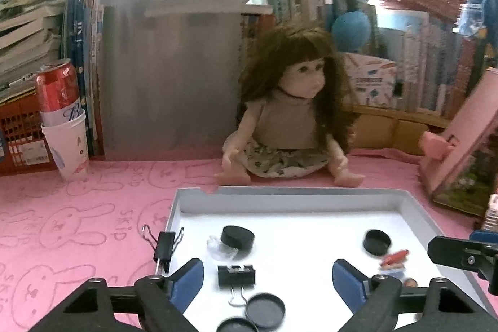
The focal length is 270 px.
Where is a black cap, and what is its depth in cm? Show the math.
Location: (237, 238)
Edge pixels: (221, 233), (253, 242)
Span in pixels = sqrt((253 - 221)^2 + (242 - 233)^2) = 33 px
Actual span: about 3.2 cm
Depth = focal length * actual span / span in pixels = 270 * 3.2 / 33 = 26.2 cm
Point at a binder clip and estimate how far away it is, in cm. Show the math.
Location: (236, 276)
Edge pixels: (219, 286), (254, 286)
Span in pixels = 254 - 219 = 35 px
Actual span: about 3.2 cm
Depth = focal length * actual span / span in pixels = 270 * 3.2 / 35 = 24.7 cm
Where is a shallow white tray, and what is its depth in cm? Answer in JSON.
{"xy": [307, 195], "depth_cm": 32.5}
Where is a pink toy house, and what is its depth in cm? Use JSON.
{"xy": [473, 140], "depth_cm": 31.4}
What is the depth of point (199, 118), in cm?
41.7
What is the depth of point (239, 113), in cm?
40.7
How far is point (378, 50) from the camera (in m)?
0.47
